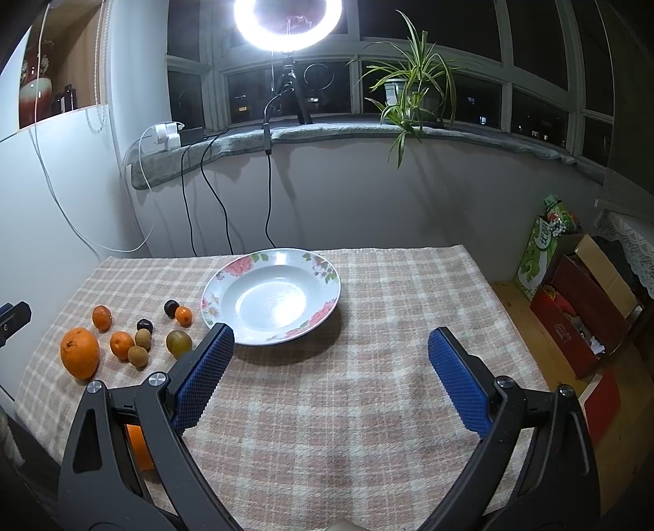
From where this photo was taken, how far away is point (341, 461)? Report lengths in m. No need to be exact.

0.15 m

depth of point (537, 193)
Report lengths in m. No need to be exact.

0.52 m

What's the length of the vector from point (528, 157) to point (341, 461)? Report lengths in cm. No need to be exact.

74 cm

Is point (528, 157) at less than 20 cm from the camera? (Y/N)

N

